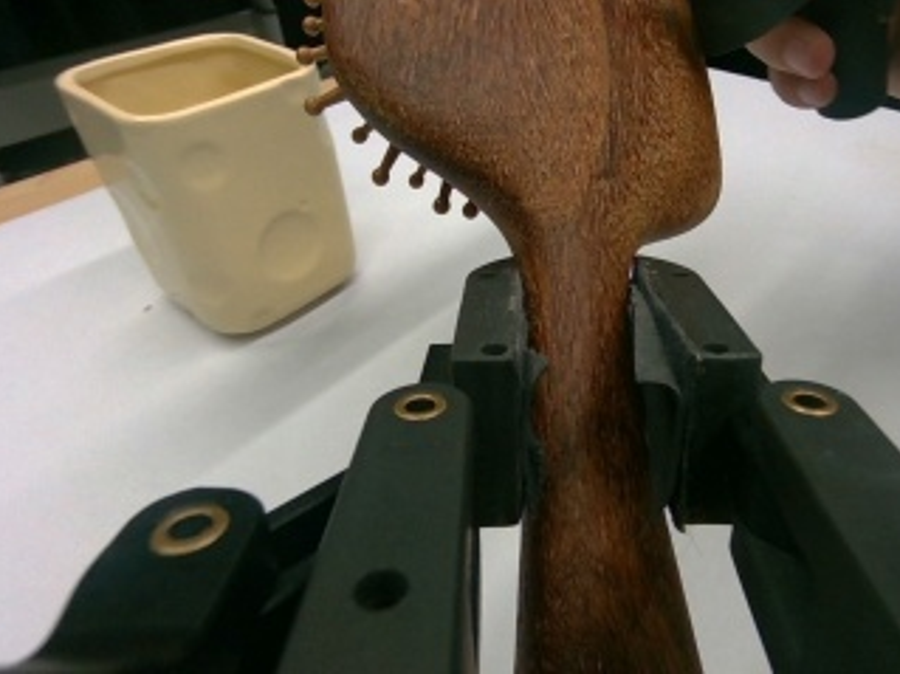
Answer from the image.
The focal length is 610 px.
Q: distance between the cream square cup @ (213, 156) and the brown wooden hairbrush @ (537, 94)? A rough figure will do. Around 19 cm
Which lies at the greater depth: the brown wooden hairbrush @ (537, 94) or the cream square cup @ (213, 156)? The cream square cup
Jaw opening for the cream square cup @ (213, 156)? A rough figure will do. Around 10 cm
